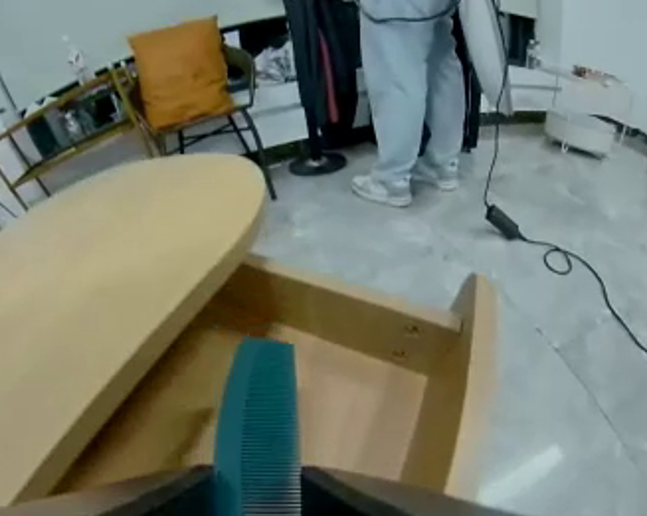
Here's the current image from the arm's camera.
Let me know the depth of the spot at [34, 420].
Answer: From the lens, the spot at [34, 420] is about 8.2 cm away.
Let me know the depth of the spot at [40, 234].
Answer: From the lens, the spot at [40, 234] is about 25.6 cm away.
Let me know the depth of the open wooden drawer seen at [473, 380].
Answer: From the lens, the open wooden drawer seen at [473, 380] is about 14.3 cm away.
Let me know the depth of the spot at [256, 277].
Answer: From the lens, the spot at [256, 277] is about 23.3 cm away.
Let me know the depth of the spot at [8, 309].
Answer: From the lens, the spot at [8, 309] is about 14.8 cm away.
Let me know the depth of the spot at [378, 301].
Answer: From the lens, the spot at [378, 301] is about 20.6 cm away.
